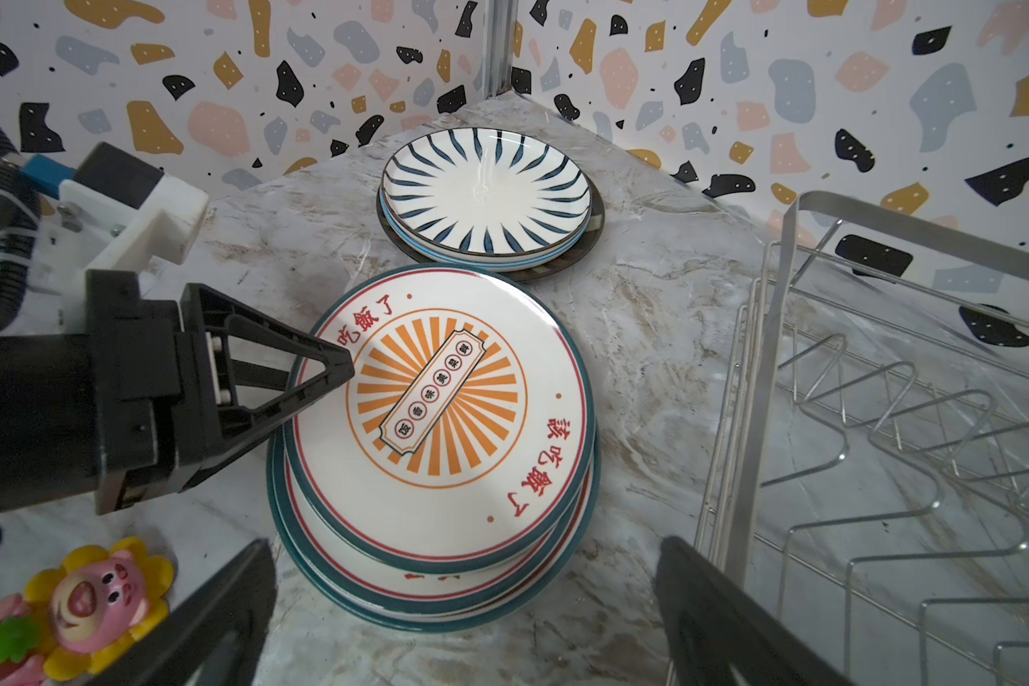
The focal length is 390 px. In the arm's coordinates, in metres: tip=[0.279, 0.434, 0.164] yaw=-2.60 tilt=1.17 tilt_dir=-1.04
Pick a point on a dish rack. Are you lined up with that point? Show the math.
Dish rack: at (865, 511)
Spot straight below the gripper: (458, 622)
Offset right in the image ≈ 0.260 m
Offset up in the image ≈ 0.056 m
Image right, in the arm's axes = (cos(yaw), sin(yaw)) = (cos(-2.60), sin(-2.60)) = (-0.857, -0.516)
Image up, in the arm's axes = (-sin(yaw), cos(yaw)) = (0.516, -0.857)
Move = offset right * image right + offset up * image up = 0.260 * (-0.857, -0.516) + 0.056 * (0.516, -0.857) = (-0.194, -0.182) m
Goal = tip + move = (0.279, 0.434) + (-0.194, -0.182) = (0.085, 0.252) m
Distance to move = sqrt((-0.194)^2 + (-0.182)^2) = 0.266 m
Lined up (within 0.02 m)? 0.266 >= 0.02, so no
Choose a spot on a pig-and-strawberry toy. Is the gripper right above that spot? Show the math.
Pig-and-strawberry toy: at (55, 632)
Spot straight below the gripper: (458, 622)
Offset right in the image ≈ -0.182 m
Offset up in the image ≈ -0.002 m
Image right, in the arm's axes = (cos(yaw), sin(yaw)) = (cos(-2.60), sin(-2.60)) = (-0.857, -0.516)
Image up, in the arm's axes = (-sin(yaw), cos(yaw)) = (0.516, -0.857)
Move = offset right * image right + offset up * image up = -0.182 * (-0.857, -0.516) + (-0.002) * (0.516, -0.857) = (0.155, 0.096) m
Goal = tip + move = (0.279, 0.434) + (0.155, 0.096) = (0.434, 0.530) m
Distance to move = sqrt(0.155^2 + 0.096^2) = 0.182 m
Lined up (within 0.02 m)? 0.182 >= 0.02, so no
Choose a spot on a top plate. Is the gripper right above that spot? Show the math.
Top plate: at (485, 192)
Spot straight below the gripper: (458, 622)
Offset right in the image ≈ 0.025 m
Offset up in the image ≈ 0.332 m
Image right, in the arm's axes = (cos(yaw), sin(yaw)) = (cos(-2.60), sin(-2.60)) = (-0.857, -0.516)
Image up, in the arm's axes = (-sin(yaw), cos(yaw)) = (0.516, -0.857)
Move = offset right * image right + offset up * image up = 0.025 * (-0.857, -0.516) + 0.332 * (0.516, -0.857) = (0.150, -0.297) m
Goal = tip + move = (0.279, 0.434) + (0.150, -0.297) = (0.429, 0.137) m
Distance to move = sqrt(0.150^2 + (-0.297)^2) = 0.333 m
Lined up (within 0.02 m)? 0.333 >= 0.02, so no
